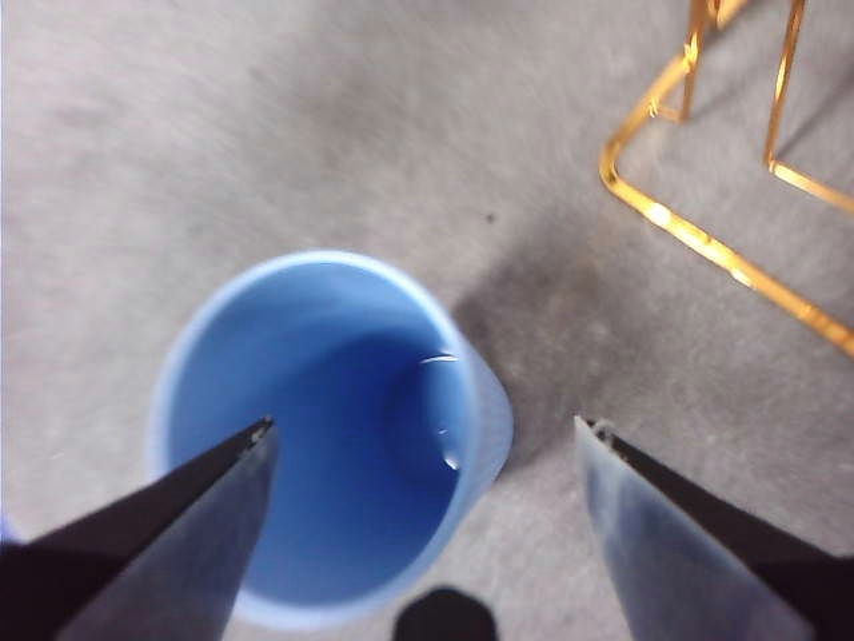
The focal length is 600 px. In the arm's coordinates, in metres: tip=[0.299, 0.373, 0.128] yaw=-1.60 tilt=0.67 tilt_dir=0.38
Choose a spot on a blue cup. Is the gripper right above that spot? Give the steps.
Blue cup: at (330, 343)
Where the gripper would land: (474, 463)
Offset right in the image ≈ -0.052 m
Offset up in the image ≈ 0.037 m
Image right, in the arm's axes = (cos(yaw), sin(yaw)) = (cos(-1.60), sin(-1.60)) = (-0.029, -1.000)
Image up, in the arm's axes = (-sin(yaw), cos(yaw)) = (1.000, -0.029)
Move = offset right × image right + offset up × image up = -0.052 × (-0.029, -1.000) + 0.037 × (1.000, -0.029) = (0.039, 0.051) m
New position = tip + move = (0.299, 0.373) + (0.039, 0.051) = (0.338, 0.424) m
Distance to move = √(0.039² + 0.051²) = 0.064 m
Lined up (within 0.02 m)? 0.064 ≥ 0.02, so no
